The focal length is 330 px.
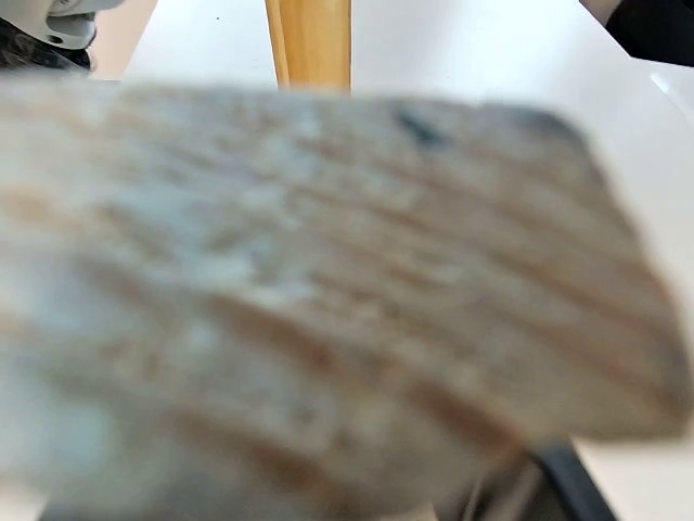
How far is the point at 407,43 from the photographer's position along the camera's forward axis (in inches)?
19.20

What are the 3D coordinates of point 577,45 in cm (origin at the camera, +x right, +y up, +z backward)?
(39.3, 38.3, -53.2)

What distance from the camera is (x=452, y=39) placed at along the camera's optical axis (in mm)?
505

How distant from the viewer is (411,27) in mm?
512

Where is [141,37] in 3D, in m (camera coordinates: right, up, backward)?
(-0.261, 0.325, -0.438)

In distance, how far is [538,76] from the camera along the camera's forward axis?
1.560 ft

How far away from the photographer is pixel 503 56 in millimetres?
493

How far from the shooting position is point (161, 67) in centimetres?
41.0

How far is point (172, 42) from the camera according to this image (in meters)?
0.44

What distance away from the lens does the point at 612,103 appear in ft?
1.50

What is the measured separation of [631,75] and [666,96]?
0.193 ft

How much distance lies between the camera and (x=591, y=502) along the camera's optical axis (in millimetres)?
52

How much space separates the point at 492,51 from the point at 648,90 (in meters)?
0.24

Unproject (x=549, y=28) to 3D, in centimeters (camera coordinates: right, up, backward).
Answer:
(35.9, 42.4, -55.2)

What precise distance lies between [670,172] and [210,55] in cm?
59.7
